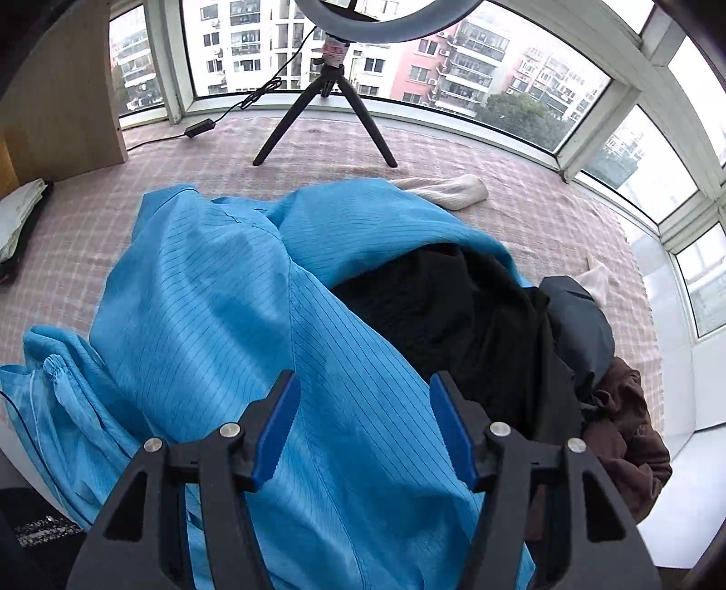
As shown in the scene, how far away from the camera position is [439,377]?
101 millimetres

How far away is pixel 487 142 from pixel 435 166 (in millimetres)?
184

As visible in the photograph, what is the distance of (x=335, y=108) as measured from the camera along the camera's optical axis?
0.441 m

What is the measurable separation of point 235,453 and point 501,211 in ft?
1.622

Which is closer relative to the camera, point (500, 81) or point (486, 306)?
point (486, 306)

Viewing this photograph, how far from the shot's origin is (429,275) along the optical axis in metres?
0.208

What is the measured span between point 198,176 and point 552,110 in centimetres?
71.5

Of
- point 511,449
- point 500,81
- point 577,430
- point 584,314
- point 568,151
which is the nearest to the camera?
point 511,449

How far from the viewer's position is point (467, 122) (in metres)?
0.484

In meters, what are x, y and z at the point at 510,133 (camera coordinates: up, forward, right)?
(0.383, 0.483, 0.333)

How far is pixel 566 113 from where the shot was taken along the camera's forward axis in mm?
387

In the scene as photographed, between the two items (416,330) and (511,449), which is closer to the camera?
(511,449)

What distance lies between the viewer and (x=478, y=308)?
0.654ft

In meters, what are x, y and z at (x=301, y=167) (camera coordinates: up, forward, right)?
(0.212, 0.394, -0.097)

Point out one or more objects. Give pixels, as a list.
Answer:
- blue striped garment (218, 318)

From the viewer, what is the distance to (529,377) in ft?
0.659

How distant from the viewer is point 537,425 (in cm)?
18.9

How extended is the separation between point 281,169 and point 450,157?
1.009ft
